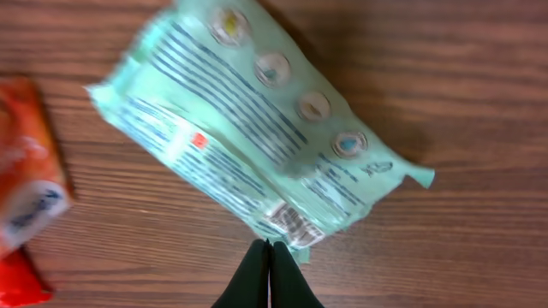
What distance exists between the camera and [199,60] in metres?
0.101

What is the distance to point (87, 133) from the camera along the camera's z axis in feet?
0.467

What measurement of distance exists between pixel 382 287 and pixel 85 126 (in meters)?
0.185

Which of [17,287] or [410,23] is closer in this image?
[410,23]

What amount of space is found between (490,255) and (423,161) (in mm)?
68

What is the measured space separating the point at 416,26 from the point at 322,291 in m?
0.149

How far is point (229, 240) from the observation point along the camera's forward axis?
16.1cm

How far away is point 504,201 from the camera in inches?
4.99

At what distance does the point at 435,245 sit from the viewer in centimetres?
14.2

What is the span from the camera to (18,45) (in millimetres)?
127

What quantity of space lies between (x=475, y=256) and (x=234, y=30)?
159 millimetres

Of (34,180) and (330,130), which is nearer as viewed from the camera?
(330,130)

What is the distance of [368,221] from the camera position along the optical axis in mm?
142

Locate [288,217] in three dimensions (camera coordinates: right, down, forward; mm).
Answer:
(8, 29, 126)

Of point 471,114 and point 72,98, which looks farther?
point 72,98

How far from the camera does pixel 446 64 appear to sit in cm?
10.6

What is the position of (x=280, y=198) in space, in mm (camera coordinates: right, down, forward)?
(4, 20, 122)
